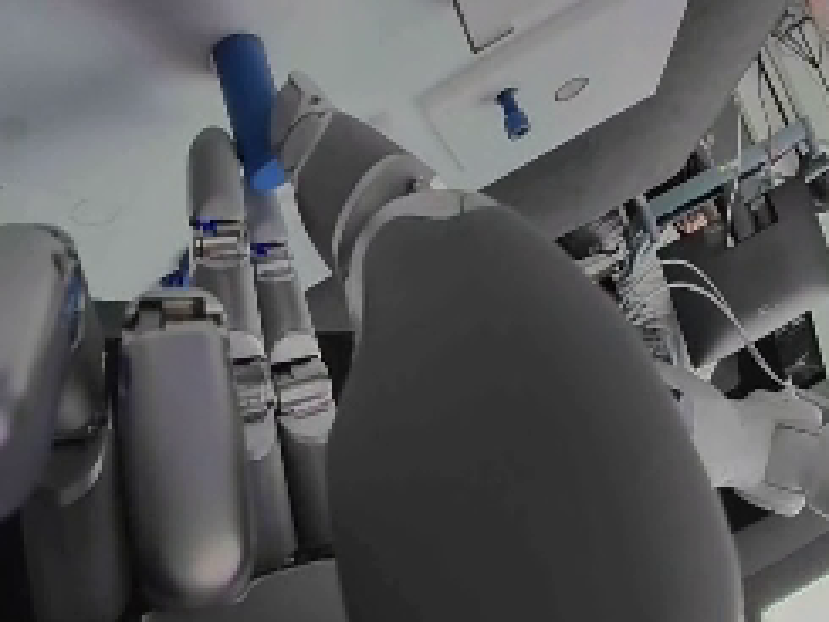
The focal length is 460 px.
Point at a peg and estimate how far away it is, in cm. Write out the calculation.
Position in the image: (248, 96)
Edges: (234, 34), (273, 188)
Size in the image = sqrt((273 - 234)^2 + (188 - 34)^2) = 159 px
True size ≈ 4.3 cm
Distance from the camera = focal length * true size / size in the image = 460 * 4.3 / 159 = 12.4 cm
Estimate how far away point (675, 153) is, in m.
0.514
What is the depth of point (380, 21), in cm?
16.2
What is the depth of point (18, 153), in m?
0.132
